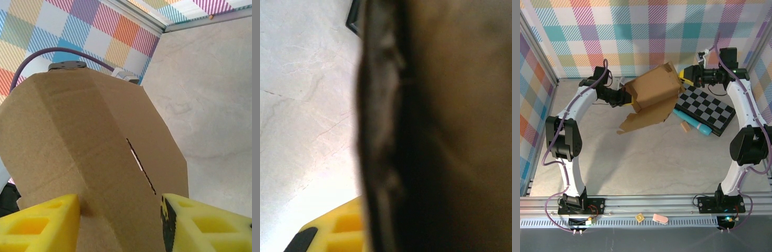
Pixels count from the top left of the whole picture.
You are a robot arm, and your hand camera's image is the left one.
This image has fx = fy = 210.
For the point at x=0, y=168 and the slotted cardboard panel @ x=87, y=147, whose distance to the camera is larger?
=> The point at x=0, y=168.
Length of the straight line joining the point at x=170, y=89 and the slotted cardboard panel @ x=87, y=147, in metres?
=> Around 0.579m.
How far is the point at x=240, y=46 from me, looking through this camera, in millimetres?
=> Around 473mm.
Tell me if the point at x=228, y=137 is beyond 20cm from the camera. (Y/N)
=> Y.
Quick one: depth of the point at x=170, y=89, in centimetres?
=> Around 64.6cm.
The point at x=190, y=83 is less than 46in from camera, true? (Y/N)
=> Y.
